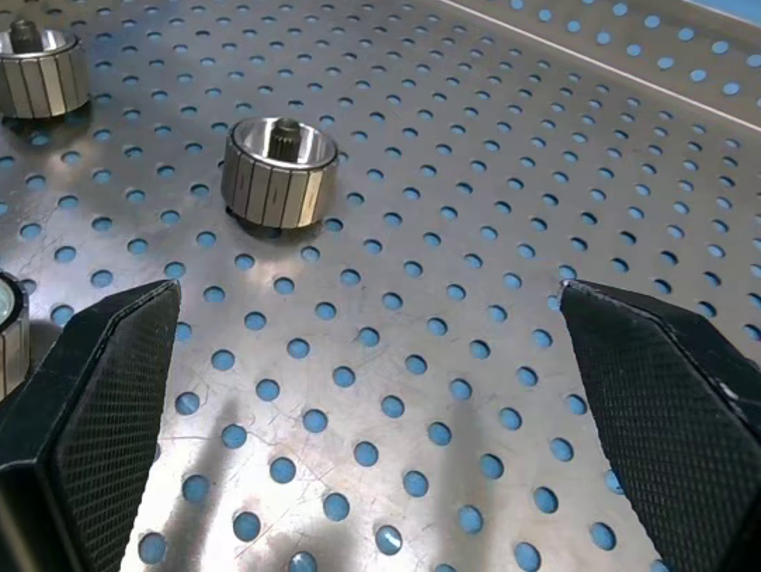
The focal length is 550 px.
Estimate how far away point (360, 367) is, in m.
0.160
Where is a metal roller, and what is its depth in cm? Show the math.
Location: (278, 177)
Endpoints: (223, 166), (335, 178)
Apparent span = sqrt((335 - 223)^2 + (178 - 166)^2) = 113 px
Physical span: about 3.6 cm
Depth = focal length * physical span / apparent span = 550 * 3.6 / 113 = 17.5 cm
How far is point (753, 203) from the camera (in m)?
0.222
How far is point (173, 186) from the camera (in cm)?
19.5
